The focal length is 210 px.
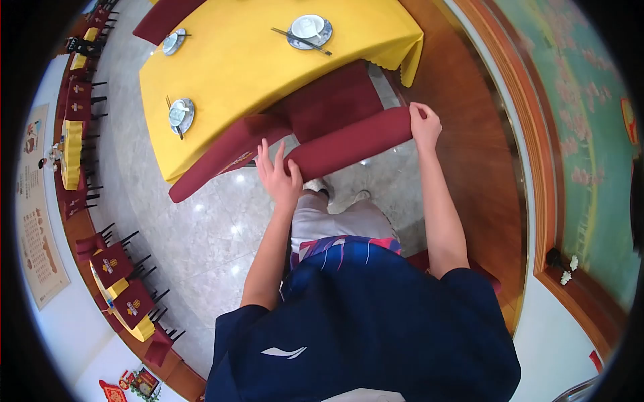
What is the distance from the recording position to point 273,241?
1.432ft

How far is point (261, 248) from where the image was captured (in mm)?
438

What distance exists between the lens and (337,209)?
4.899 ft

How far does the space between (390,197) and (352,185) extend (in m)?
0.296

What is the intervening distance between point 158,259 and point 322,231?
8.620ft

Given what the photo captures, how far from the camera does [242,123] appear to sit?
0.476 meters

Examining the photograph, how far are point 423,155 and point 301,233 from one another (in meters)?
0.425

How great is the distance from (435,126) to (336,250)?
1.189 ft

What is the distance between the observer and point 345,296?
0.944 feet

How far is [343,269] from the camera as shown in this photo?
39.4 cm

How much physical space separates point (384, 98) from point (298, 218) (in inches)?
39.74

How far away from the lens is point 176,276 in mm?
1909

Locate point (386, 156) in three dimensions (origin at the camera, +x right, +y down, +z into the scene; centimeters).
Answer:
(37.9, -35.1, 139.9)

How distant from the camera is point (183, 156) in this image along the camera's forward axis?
71.1cm

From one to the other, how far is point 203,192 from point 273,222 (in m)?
1.498

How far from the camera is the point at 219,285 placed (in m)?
1.787

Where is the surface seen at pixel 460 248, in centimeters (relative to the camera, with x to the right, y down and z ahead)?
(25.1, 8.4, 34.5)

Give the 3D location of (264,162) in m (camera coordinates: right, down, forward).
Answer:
(-0.163, -0.104, 0.464)
